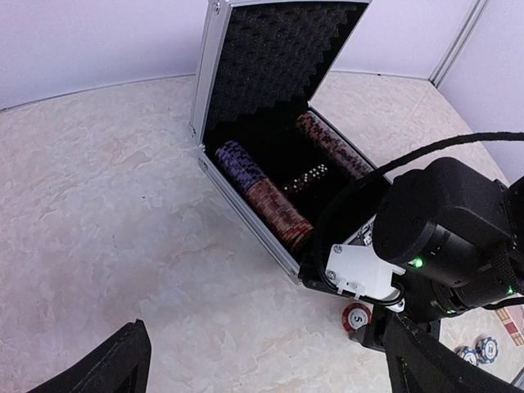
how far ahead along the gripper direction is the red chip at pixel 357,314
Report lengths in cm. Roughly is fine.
15 cm.
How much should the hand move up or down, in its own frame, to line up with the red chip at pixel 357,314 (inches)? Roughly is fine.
7 in down.
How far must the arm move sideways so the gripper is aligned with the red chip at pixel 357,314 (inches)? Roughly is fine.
4 in to the right.
